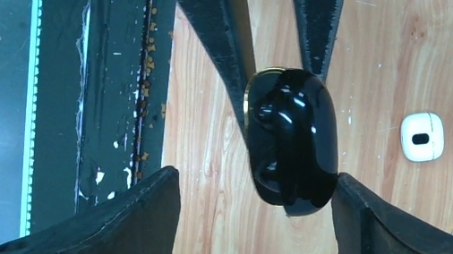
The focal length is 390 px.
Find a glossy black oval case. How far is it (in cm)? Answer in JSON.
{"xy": [291, 124], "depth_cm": 13.2}
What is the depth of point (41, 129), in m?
0.45
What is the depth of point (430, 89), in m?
0.44
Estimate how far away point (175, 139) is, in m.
0.45
